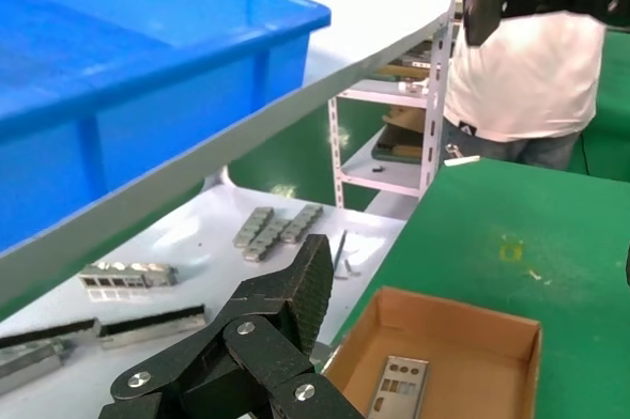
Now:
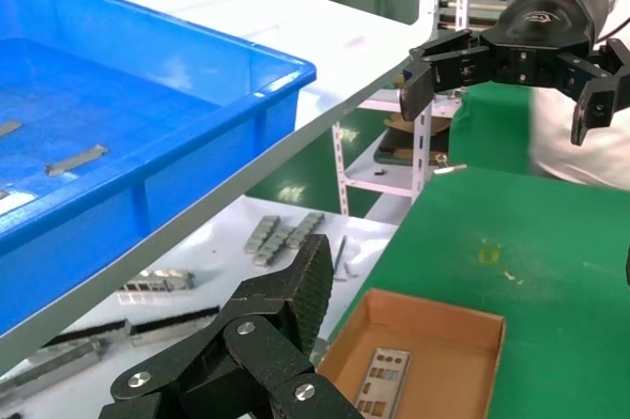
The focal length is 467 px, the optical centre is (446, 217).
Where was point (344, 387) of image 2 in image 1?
[353, 398]
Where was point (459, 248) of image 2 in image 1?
[477, 244]
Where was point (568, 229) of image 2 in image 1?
[595, 226]
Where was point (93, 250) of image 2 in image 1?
[16, 212]
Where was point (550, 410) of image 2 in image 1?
out of view
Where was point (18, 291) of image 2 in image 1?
out of view
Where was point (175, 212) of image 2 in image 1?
[147, 170]
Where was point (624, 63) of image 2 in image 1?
out of view
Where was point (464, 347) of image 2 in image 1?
[491, 356]
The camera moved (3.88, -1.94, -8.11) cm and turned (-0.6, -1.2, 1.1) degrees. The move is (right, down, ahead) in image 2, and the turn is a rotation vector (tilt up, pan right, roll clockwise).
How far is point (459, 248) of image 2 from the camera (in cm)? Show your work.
In image 1: (477, 244)
Lens distortion: small
Without the rotation = (477, 244) rotated by (0.6, 1.2, -1.1) degrees = (487, 238)
Disparity in x = 487 - 459 = 28 px
Pixels from centre = 487 - 446 = 41 px
Depth = (focal length · move right - pixels from centre · move ahead) / disparity = (467 · 3.88 - 41 · (-8.11)) / 28 = (1811.96 - (-332.51)) / 28 = 2144.47 / 28 = 76.6 cm
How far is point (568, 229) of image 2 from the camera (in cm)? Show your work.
In image 1: (595, 226)
Lens distortion: small
Without the rotation = (595, 226) rotated by (0.6, 1.2, -1.1) degrees = (606, 218)
Disparity in x = 606 - 568 = 38 px
Pixels from centre = 606 - 446 = 160 px
Depth = (focal length · move right - pixels from centre · move ahead) / disparity = (467 · 3.88 - 160 · (-8.11)) / 38 = (1811.96 - (-1297.6)) / 38 = 3109.56 / 38 = 81.8 cm
